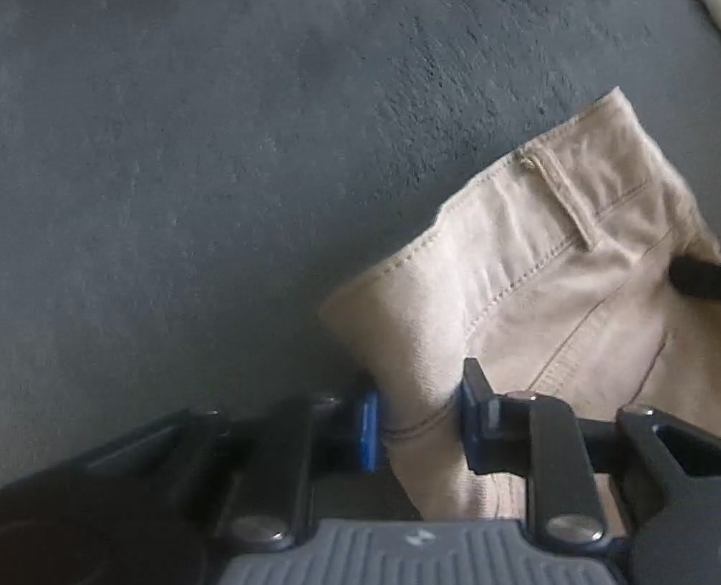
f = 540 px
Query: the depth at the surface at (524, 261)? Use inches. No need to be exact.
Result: It's about 7in away.
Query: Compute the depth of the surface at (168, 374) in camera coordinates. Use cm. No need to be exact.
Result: Maybe 16cm.
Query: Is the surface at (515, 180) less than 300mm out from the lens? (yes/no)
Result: yes
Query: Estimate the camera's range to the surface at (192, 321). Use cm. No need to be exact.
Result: Somewhere near 17cm.
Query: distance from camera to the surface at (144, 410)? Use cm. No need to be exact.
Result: It's roughly 16cm from the lens.
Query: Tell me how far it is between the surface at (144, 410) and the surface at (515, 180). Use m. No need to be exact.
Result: About 0.15m, straight-line.
